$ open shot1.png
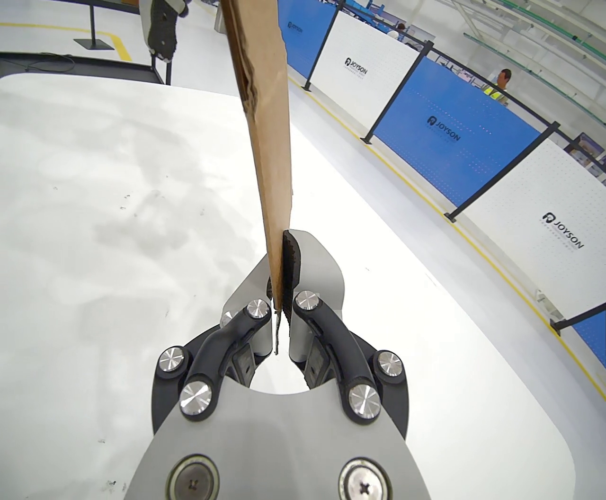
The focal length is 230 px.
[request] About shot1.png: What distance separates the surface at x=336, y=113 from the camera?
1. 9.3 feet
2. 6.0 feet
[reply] 1.
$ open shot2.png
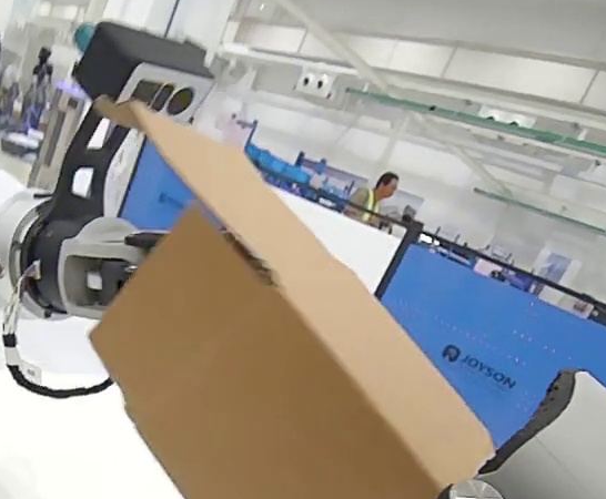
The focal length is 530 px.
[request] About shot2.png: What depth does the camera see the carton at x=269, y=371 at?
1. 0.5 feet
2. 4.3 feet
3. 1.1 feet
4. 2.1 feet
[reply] 1.
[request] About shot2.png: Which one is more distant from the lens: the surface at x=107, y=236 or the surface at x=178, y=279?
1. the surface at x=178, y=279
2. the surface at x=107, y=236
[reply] 2.
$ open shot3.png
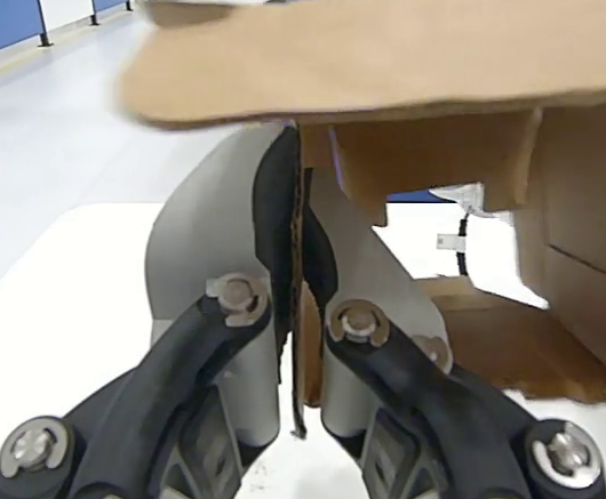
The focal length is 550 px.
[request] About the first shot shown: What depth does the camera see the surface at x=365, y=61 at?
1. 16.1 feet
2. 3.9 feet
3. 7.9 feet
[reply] 3.
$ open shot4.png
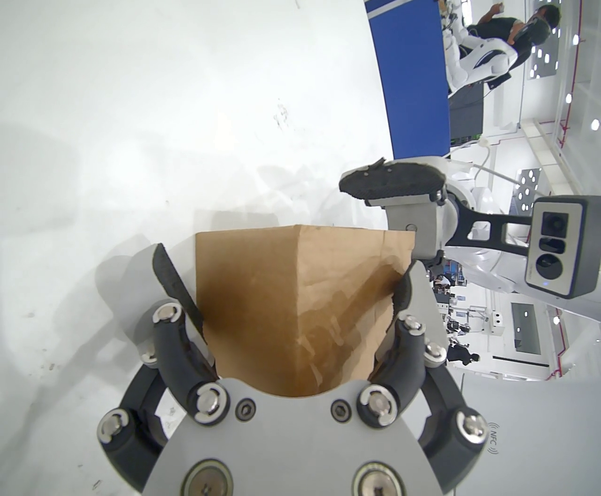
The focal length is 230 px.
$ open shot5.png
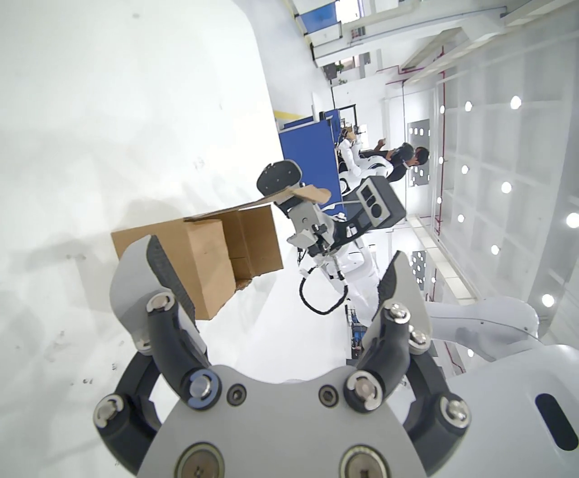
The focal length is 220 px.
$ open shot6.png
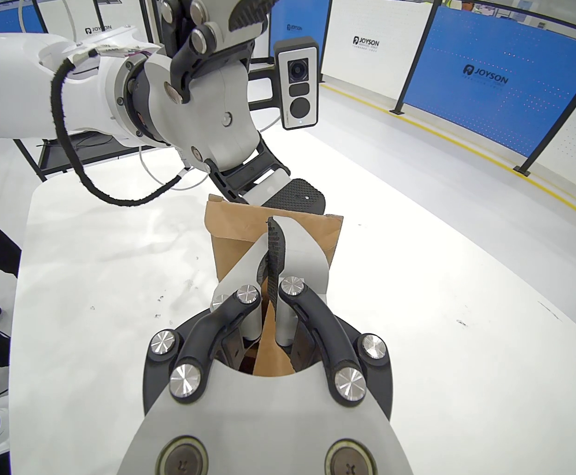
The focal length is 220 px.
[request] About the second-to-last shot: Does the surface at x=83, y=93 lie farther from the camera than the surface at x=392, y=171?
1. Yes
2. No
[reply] 2.
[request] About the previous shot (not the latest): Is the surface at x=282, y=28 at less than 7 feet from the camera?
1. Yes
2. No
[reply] 2.
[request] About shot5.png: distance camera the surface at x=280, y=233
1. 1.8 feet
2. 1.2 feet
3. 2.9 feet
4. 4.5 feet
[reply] 1.
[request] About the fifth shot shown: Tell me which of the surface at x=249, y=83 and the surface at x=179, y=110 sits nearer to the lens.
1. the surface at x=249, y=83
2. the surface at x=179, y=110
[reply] 2.
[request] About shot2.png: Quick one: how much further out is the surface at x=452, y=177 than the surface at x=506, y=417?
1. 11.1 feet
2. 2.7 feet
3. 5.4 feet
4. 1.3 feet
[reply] 1.
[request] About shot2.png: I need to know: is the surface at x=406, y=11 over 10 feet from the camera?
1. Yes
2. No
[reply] 1.
